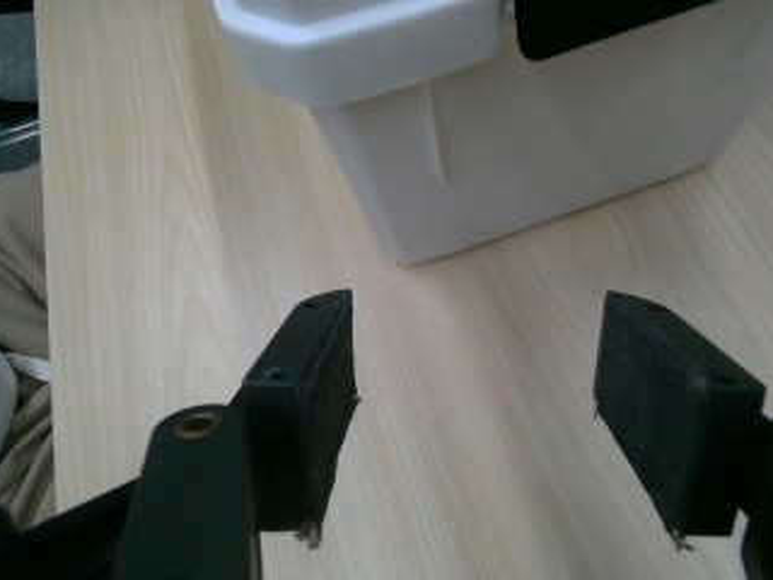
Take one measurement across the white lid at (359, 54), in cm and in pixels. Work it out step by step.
Actual span ≈ 5.4 cm
Edge pixels: (240, 54), (491, 54)
Span in pixels = 491 - 240 = 251 px
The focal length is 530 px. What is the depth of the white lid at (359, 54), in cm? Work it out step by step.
Depth = focal length × actual span / span in pixels = 530 × 5.4 / 251 = 11.4 cm
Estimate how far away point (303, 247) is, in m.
0.244
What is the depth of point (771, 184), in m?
0.228
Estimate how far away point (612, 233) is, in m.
0.228
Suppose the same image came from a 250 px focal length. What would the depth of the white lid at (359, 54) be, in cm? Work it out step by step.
Depth = focal length × actual span / span in pixels = 250 × 5.4 / 251 = 5.4 cm
